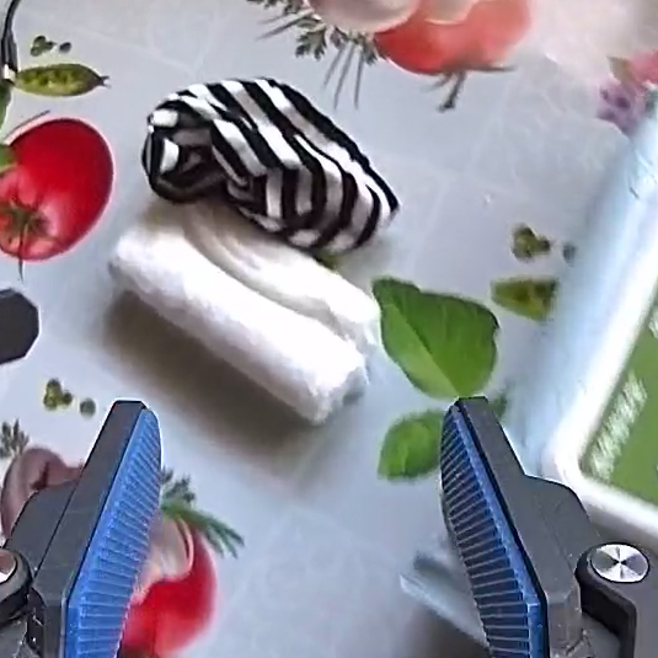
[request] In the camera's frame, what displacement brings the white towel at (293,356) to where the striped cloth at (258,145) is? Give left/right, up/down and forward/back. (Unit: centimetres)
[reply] Left 1.1cm, up 6.8cm, forward 1.0cm.
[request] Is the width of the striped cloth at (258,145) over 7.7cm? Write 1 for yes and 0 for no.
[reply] 0
